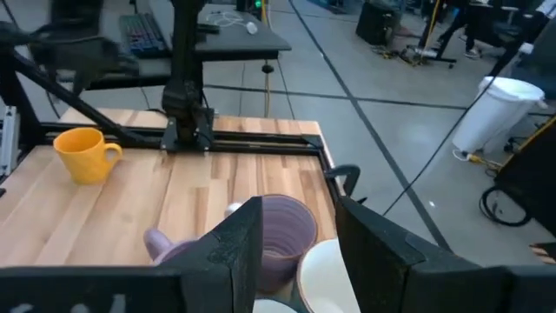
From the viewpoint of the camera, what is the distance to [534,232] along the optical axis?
6.168 ft

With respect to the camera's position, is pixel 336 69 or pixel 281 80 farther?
pixel 336 69

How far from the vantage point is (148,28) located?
3.739 ft

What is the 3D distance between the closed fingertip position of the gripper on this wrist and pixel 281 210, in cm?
23.4

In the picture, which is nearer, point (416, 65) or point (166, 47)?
point (166, 47)

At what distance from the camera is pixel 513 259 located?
1.675 metres

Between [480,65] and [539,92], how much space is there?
9.876ft

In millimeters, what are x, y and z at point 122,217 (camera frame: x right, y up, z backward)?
(-312, -123, -569)

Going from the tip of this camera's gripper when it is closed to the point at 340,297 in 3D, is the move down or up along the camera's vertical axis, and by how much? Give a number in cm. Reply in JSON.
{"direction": "down", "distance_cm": 10.2}

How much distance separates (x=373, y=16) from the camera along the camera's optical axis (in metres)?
4.498

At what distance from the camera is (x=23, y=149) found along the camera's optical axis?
25.93 inches

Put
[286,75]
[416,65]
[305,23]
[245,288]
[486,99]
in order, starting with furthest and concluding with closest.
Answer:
[305,23] → [416,65] → [286,75] → [486,99] → [245,288]

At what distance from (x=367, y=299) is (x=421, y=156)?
8.611 ft

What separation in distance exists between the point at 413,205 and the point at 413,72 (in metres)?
2.795

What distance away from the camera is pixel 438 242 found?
1697mm

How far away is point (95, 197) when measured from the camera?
1.960ft

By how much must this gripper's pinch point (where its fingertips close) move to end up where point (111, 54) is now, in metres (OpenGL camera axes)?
(-0.244, 0.165, -0.288)

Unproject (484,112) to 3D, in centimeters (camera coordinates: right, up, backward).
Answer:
(171.6, 36.7, -228.7)

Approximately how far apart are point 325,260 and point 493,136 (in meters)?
2.865

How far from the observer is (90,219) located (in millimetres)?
556

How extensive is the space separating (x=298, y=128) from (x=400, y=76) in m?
3.445

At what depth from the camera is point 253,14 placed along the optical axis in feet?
4.385

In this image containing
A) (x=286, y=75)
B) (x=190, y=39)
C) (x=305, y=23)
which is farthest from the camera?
(x=305, y=23)

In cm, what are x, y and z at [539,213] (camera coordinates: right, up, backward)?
(181.8, -38.5, -191.5)

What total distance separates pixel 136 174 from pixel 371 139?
217.0 centimetres

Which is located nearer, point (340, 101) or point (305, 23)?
point (340, 101)

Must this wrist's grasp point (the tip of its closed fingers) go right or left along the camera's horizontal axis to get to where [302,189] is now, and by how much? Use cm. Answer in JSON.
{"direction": "right", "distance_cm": 5.8}
